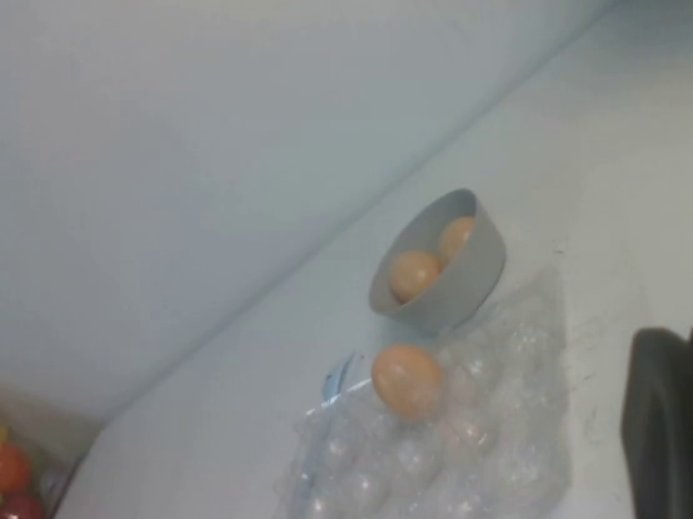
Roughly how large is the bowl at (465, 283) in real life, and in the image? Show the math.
Actual size ≈ 10.8 cm
Edges: (398, 321), (486, 211)
Size in pixels = √((486 - 398)² + (321 - 211)²) = 141 px
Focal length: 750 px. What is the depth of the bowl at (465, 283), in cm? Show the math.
Distance from the camera = focal length · actual size / size in pixels = 750 · 10.8 / 141 = 57.4 cm
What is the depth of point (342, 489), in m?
0.549
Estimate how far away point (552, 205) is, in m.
0.557
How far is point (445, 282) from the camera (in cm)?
54.3
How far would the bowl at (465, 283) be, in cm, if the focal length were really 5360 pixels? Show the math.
Distance from the camera = focal length · actual size / size in pixels = 5360 · 10.8 / 141 = 410.6 cm
